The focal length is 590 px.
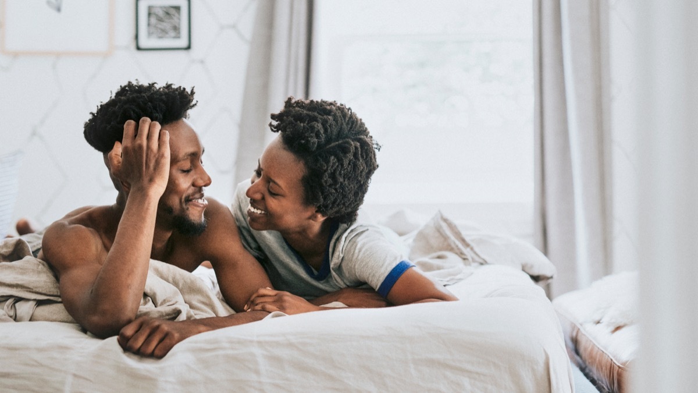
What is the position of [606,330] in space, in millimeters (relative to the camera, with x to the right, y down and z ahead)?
(751, 391, 1716)

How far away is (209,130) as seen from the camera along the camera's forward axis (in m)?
3.40

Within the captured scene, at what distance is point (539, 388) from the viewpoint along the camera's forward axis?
3.19 ft

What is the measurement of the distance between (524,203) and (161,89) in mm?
2281

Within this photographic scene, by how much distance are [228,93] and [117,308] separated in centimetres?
240

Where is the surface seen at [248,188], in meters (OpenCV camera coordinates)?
(-0.27, -0.02, 1.58)

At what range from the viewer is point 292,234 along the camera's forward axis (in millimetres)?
1634

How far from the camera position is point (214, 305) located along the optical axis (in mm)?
1400

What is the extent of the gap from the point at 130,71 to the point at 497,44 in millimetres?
2127

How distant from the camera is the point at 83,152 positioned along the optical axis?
3.44 metres

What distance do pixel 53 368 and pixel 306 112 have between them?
0.86 meters

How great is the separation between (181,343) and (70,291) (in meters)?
0.36

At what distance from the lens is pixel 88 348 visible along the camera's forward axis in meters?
1.01

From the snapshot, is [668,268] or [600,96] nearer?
[668,268]

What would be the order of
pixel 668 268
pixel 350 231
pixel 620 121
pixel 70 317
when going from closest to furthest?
1. pixel 668 268
2. pixel 70 317
3. pixel 350 231
4. pixel 620 121

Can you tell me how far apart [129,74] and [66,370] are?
276 cm

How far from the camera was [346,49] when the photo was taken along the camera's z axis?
137 inches

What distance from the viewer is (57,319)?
1270 mm

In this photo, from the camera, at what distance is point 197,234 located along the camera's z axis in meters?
1.56

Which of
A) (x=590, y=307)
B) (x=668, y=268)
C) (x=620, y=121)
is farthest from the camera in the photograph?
(x=620, y=121)

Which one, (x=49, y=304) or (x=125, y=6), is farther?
(x=125, y=6)

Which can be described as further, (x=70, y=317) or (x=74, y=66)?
(x=74, y=66)

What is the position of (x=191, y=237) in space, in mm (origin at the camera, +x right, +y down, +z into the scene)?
(-430, 112, 1604)
